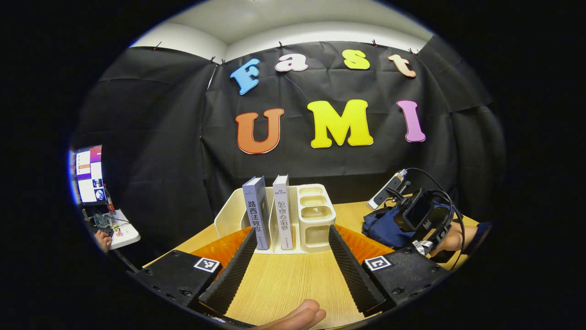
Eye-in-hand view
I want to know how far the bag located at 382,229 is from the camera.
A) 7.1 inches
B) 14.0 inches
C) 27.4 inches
B
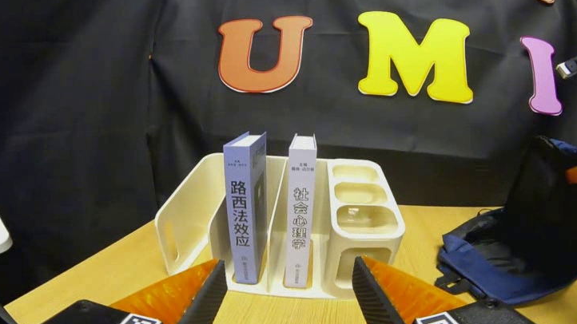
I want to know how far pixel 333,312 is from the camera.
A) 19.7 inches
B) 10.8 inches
B
